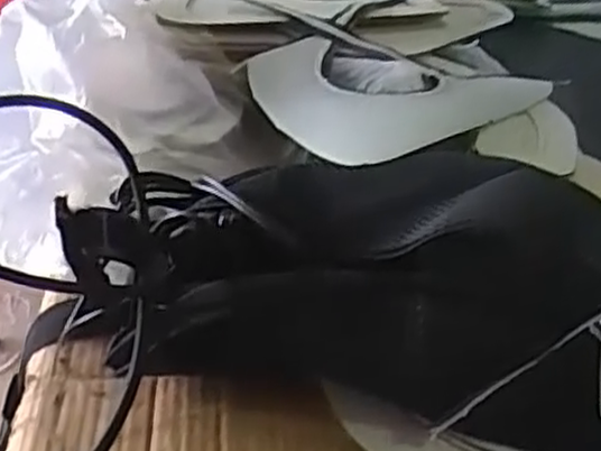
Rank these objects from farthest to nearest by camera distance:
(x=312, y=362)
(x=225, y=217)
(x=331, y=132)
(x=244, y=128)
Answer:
(x=244, y=128), (x=331, y=132), (x=225, y=217), (x=312, y=362)

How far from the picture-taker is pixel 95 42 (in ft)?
1.847

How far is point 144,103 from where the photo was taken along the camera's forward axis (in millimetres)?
578

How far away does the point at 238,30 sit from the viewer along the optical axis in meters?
0.610

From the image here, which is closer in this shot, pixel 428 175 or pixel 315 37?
pixel 428 175

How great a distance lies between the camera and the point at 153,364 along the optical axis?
0.380 m

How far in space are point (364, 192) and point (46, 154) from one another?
9.50 inches

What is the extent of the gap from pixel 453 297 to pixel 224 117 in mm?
276

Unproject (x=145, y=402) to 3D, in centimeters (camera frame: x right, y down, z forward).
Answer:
(-7.4, 8.5, 41.1)

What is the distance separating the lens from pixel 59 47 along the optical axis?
57.4 cm

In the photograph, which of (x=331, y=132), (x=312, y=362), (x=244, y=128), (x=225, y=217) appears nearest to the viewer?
(x=312, y=362)

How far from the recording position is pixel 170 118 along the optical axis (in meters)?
0.573

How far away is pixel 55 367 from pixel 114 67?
22.3 cm

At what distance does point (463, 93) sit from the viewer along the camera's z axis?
0.547 m

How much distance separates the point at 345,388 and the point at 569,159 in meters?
0.198

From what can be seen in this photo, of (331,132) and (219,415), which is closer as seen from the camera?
(219,415)

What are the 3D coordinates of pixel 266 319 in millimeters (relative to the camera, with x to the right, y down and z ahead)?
(-14, 39, 357)

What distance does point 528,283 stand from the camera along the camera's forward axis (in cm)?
38.0

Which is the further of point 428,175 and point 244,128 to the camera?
point 244,128

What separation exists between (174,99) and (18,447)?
270mm

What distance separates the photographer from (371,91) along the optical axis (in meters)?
0.535

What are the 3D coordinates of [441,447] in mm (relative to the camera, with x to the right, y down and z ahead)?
(63, 99, 378)

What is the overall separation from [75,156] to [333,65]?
18.1 cm
